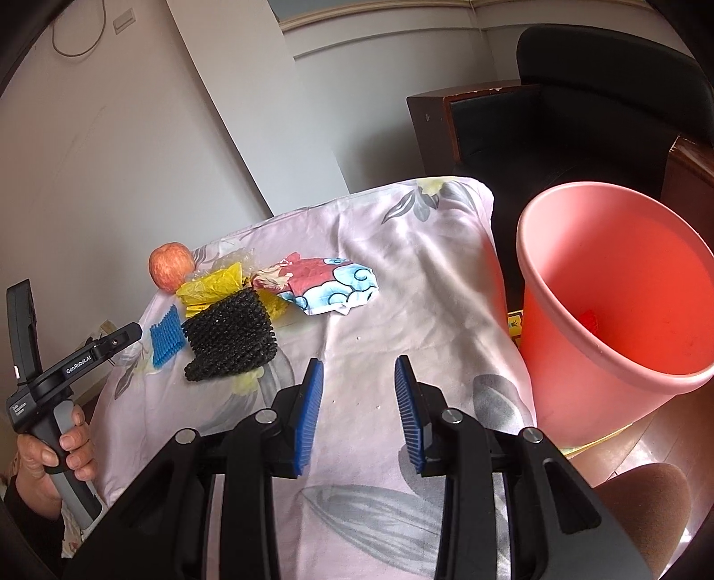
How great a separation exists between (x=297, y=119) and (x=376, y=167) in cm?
50.3

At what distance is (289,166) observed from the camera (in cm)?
79.9

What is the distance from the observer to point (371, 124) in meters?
1.005

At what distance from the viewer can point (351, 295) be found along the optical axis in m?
0.229

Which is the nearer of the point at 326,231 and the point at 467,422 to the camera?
the point at 467,422

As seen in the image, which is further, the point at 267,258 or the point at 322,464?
the point at 267,258

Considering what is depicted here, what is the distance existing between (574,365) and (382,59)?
1228 mm

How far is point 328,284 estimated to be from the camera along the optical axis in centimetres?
22.0

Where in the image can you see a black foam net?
(232, 339)

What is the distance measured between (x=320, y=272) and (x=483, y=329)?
0.440 ft

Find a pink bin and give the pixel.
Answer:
(616, 304)

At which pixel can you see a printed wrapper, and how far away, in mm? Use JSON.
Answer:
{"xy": [333, 286], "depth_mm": 221}

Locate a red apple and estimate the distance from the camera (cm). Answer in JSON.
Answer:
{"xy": [171, 266], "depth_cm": 34.8}

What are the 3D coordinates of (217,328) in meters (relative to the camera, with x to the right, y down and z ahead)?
(-0.125, 0.030, 0.222)

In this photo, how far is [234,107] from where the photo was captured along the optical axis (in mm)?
618

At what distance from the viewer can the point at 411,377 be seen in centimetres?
10.1

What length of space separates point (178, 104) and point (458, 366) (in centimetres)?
104.7

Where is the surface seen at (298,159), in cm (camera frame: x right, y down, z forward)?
(-19.2, -43.2, 79.6)

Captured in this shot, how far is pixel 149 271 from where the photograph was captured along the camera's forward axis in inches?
13.57

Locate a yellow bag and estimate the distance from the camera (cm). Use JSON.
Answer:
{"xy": [210, 286], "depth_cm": 26.5}

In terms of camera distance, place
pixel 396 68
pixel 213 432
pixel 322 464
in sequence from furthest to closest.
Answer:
pixel 396 68
pixel 213 432
pixel 322 464

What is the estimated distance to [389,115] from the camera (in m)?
1.000
